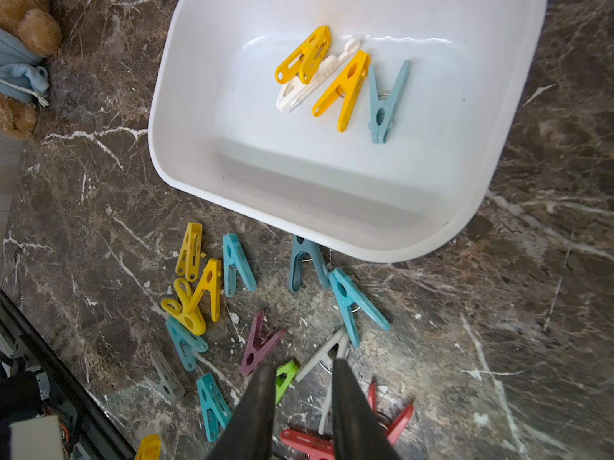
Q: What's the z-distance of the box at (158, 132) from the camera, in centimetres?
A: Around 21.3 centimetres.
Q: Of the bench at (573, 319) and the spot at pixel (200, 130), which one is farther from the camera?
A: The spot at pixel (200, 130).
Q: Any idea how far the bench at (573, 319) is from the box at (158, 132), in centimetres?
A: Around 31.3 centimetres.
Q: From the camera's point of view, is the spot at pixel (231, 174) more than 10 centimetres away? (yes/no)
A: Yes.
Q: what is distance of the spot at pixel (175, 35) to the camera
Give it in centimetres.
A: Around 20.6 centimetres.
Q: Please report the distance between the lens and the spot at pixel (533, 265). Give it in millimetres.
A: Around 162 millimetres.
